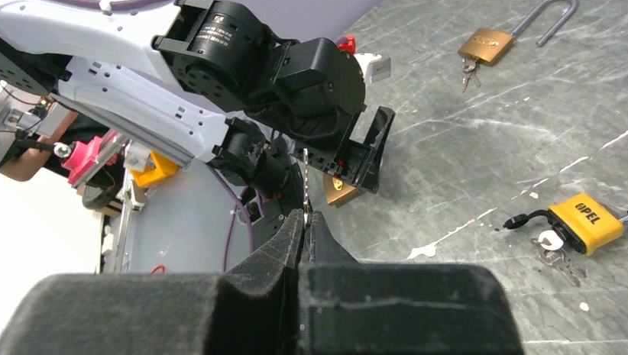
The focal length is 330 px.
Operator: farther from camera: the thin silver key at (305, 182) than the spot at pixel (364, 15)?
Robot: no
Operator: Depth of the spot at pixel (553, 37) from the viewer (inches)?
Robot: 16.2 inches from the camera.
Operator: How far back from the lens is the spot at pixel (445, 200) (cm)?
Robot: Its depth is about 40.0 centimeters.
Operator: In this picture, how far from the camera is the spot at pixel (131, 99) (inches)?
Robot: Approximately 16.4 inches.
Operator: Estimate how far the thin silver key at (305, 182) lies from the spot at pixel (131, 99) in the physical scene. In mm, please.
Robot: Roughly 273 millimeters.
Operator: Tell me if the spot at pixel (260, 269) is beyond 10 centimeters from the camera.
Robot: no
